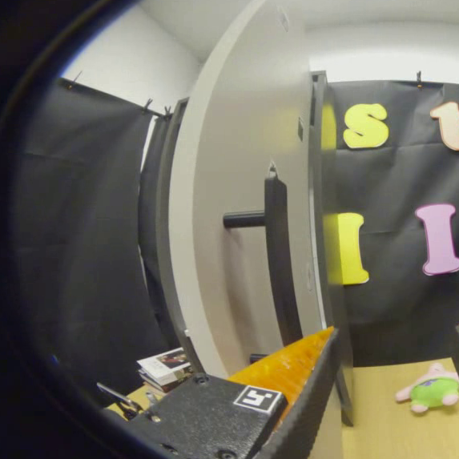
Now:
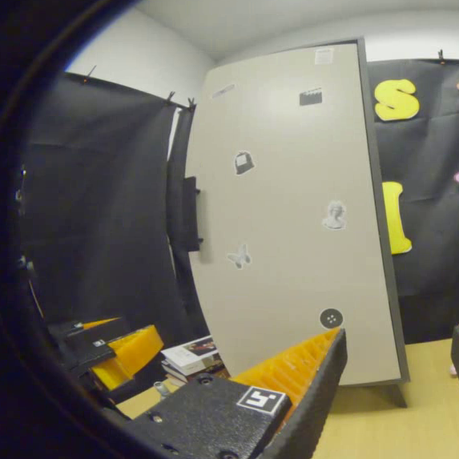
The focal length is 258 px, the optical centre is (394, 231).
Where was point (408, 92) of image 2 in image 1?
[379, 118]
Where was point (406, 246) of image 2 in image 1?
[364, 277]
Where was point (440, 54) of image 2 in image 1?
[418, 75]
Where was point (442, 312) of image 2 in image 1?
[393, 340]
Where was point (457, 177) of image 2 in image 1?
[419, 212]
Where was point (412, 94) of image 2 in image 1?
[383, 120]
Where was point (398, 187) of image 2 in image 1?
[359, 218]
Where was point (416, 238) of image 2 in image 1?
[373, 270]
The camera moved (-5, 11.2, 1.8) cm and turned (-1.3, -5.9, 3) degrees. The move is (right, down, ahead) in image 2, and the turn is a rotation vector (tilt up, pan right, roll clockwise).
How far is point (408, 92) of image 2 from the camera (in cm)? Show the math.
In image 1: (379, 118)
Lens distortion: too large to triangulate
Estimated depth ~ 95.7 cm
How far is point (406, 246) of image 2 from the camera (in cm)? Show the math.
In image 1: (364, 277)
Lens distortion: too large to triangulate
Estimated depth ~ 91.6 cm
